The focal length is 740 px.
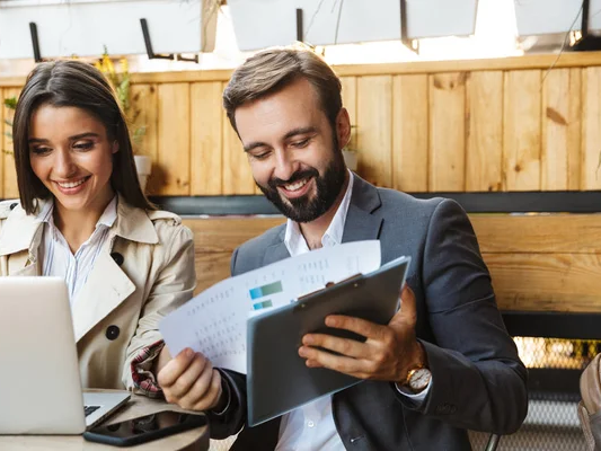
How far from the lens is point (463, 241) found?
144 centimetres

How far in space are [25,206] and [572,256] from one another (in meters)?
1.53

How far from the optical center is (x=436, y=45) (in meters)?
2.49

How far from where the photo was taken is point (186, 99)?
8.64ft

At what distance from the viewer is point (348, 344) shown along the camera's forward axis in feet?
3.51

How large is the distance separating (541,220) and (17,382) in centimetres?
158

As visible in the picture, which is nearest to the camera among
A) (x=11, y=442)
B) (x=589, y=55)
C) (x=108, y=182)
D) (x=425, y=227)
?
(x=11, y=442)

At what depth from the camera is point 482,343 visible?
1.33 metres

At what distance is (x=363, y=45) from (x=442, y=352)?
1.57m

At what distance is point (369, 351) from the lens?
1.09 m

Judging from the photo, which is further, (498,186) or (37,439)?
(498,186)

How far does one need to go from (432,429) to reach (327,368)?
35 cm

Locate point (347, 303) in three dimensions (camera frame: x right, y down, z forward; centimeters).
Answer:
(7, 11, 104)

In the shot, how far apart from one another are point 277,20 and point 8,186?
1.23m

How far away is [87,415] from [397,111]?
1.54 metres

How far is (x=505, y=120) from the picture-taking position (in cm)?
238

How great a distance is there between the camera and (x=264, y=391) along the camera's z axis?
1.13 meters

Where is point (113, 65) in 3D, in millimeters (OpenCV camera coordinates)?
(-688, -586, 2715)

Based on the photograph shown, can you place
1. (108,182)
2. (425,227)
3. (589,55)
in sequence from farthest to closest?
(589,55)
(108,182)
(425,227)

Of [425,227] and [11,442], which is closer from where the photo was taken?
[11,442]

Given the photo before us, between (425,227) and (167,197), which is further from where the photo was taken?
(167,197)

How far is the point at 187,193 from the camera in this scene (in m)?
2.66

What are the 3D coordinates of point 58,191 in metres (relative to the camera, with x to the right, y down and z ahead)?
(-0.59, -0.08, 1.81)
